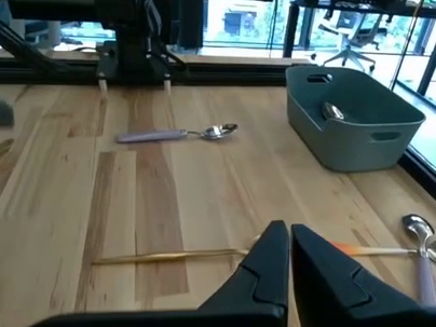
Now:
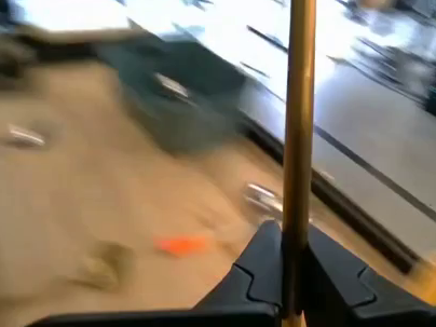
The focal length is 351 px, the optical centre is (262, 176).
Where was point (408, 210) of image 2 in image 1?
out of view
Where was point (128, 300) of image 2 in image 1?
hidden
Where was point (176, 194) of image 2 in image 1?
[331, 205]
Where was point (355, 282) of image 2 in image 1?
on the gripper
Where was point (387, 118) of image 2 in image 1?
out of view
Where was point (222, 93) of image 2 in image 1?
[385, 122]
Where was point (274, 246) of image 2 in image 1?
on the gripper
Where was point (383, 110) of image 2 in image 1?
out of view
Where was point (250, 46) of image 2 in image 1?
hidden
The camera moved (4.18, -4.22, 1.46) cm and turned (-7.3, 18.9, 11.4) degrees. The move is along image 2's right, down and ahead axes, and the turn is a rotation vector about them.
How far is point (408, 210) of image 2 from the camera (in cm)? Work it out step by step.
Same point in image 1: out of view, so can't triangulate
Depth ≈ 184.4 cm
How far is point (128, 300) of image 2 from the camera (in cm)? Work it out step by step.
Same point in image 1: hidden, so can't triangulate
Depth ≈ 29.2 cm
